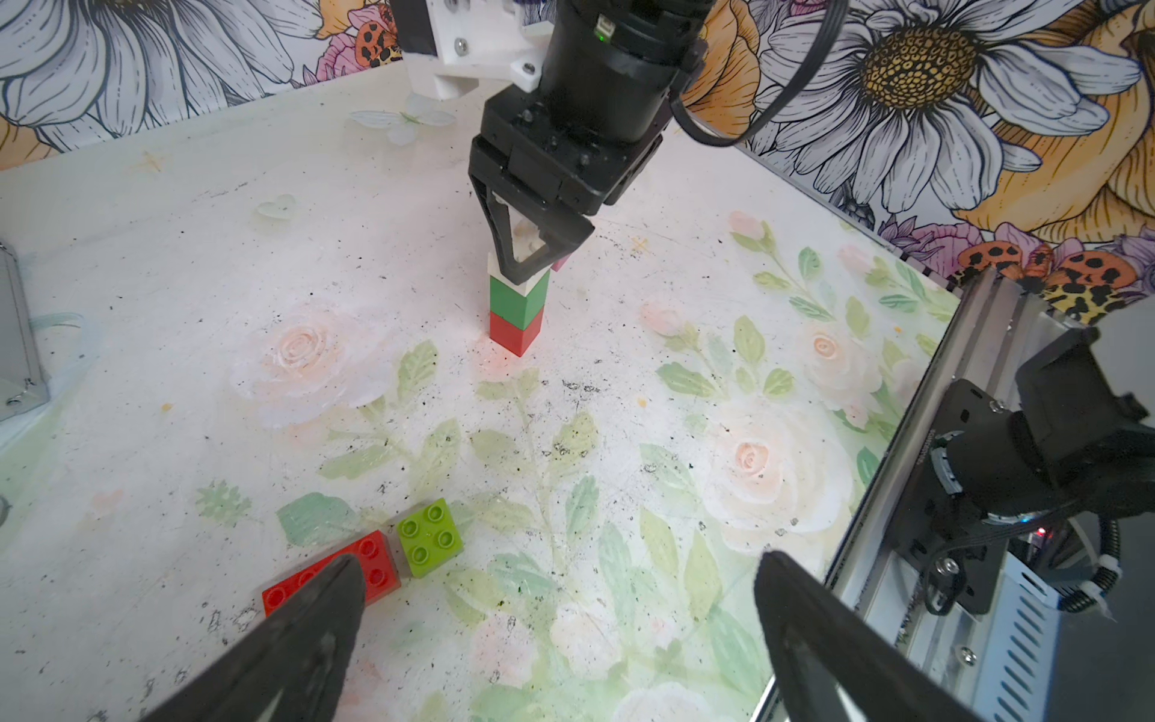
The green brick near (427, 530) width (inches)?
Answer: 1.3 in
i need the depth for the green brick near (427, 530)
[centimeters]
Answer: 24.4 cm
